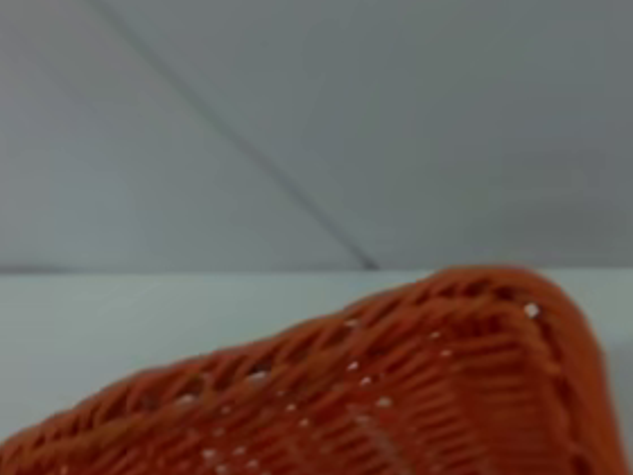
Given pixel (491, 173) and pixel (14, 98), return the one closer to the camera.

Pixel (491, 173)

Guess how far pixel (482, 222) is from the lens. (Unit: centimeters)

About 44.9 cm

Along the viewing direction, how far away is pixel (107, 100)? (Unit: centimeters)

About 46.0 cm

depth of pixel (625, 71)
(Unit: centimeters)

About 35.3 cm

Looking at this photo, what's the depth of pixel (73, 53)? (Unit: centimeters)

About 44.0 cm

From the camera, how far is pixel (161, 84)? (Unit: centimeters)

About 43.8 cm

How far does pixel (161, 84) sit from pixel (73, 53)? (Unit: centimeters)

About 2.9 cm

